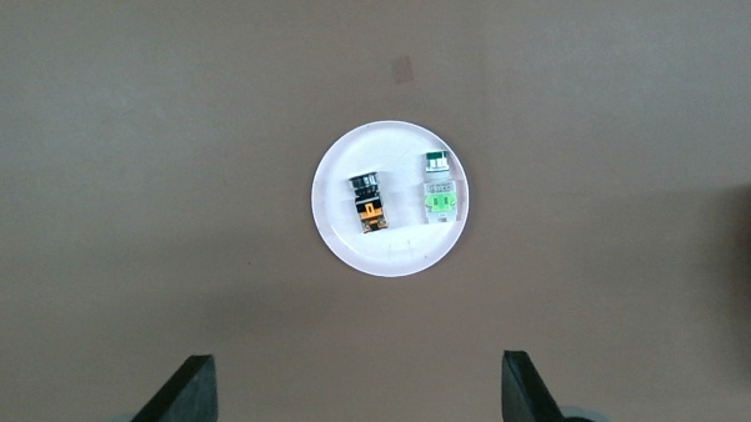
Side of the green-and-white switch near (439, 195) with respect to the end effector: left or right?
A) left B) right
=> B
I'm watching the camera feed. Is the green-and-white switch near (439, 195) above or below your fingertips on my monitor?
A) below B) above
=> B
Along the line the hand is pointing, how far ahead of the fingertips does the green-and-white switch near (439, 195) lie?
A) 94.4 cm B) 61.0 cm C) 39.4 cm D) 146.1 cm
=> C
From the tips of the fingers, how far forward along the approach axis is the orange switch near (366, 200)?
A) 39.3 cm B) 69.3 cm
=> A
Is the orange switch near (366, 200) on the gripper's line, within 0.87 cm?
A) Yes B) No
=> B
